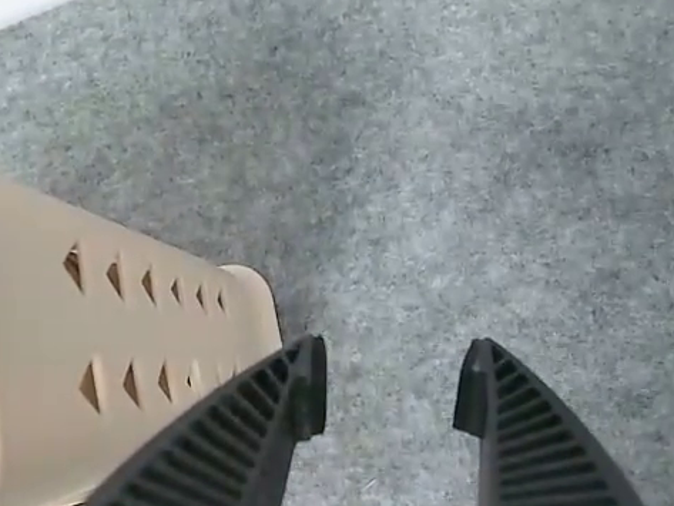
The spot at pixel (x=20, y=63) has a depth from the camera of 320mm.
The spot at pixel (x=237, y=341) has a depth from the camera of 228mm.
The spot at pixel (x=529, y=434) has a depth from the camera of 101mm.
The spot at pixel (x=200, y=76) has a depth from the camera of 295mm.
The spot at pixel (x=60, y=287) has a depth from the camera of 138mm.
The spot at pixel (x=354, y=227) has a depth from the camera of 264mm.
